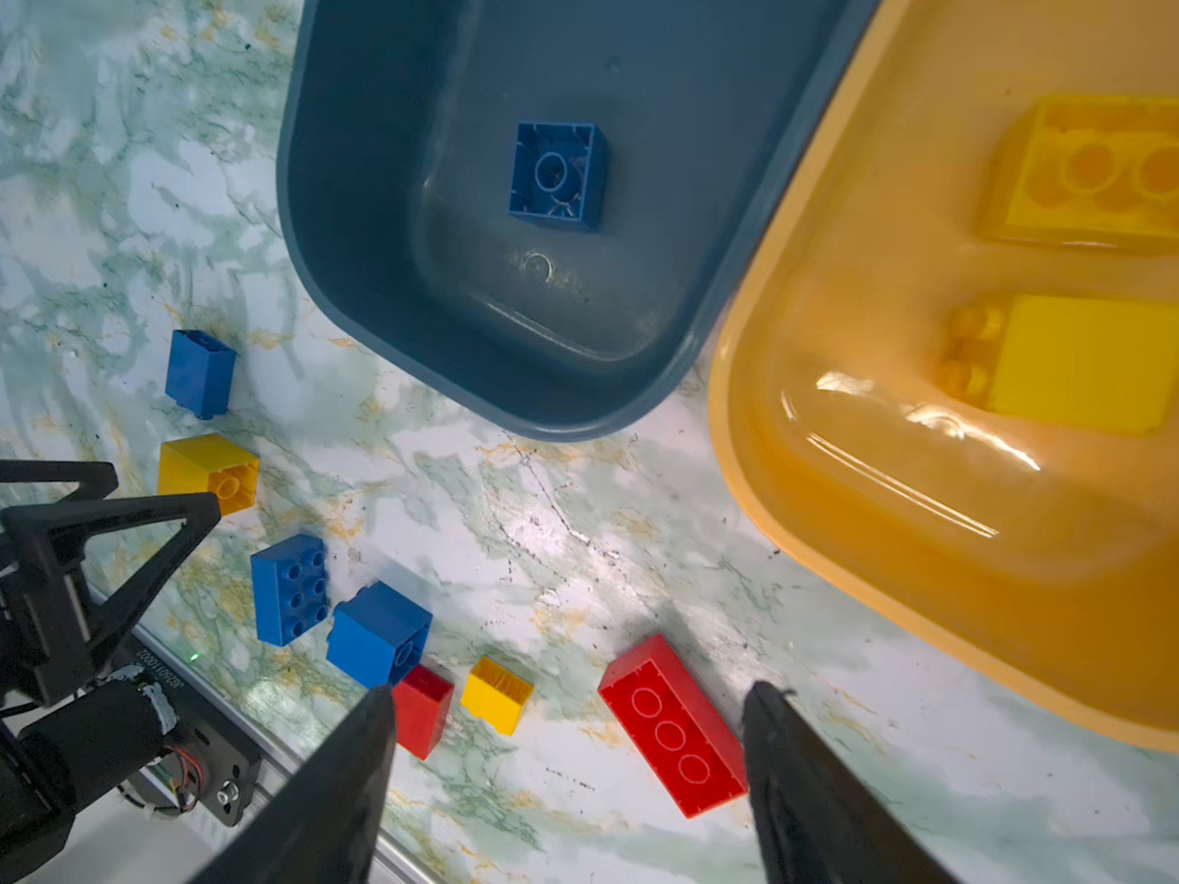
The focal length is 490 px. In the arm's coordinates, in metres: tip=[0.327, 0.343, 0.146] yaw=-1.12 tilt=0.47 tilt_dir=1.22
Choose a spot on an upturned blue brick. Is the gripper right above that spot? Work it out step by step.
Upturned blue brick: pixel (558, 175)
Where the gripper would land: (658, 511)
Error right in the picture ≈ -0.041 m
Error up in the picture ≈ 0.130 m
Picture right, in the arm's axes = (cos(yaw), sin(yaw)) = (cos(-1.12), sin(-1.12)) = (0.436, -0.900)
Picture up, in the arm's axes = (-sin(yaw), cos(yaw)) = (0.900, 0.436)
Move = error right × picture right + error up × picture up = -0.041 × (0.436, -0.900) + 0.130 × (0.900, 0.436) = (0.099, 0.094) m
New position = tip + move = (0.327, 0.343) + (0.099, 0.094) = (0.426, 0.437) m
Distance to move = √(0.099² + 0.094²) = 0.137 m
Lined up (within 0.02 m)? 0.137 ≥ 0.02, so no
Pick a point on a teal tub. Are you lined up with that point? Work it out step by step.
Teal tub: pixel (432, 321)
Where the gripper would land: (658, 511)
Error right in the picture ≈ -0.094 m
Error up in the picture ≈ 0.078 m
Picture right, in the arm's axes = (cos(yaw), sin(yaw)) = (cos(-1.12), sin(-1.12)) = (0.436, -0.900)
Picture up, in the arm's axes = (-sin(yaw), cos(yaw)) = (0.900, 0.436)
Move = error right × picture right + error up × picture up = -0.094 × (0.436, -0.900) + 0.078 × (0.900, 0.436) = (0.029, 0.119) m
New position = tip + move = (0.327, 0.343) + (0.029, 0.119) = (0.356, 0.462) m
Distance to move = √(0.029² + 0.119²) = 0.122 m
Lined up (within 0.02 m)? 0.122 ≥ 0.02, so no
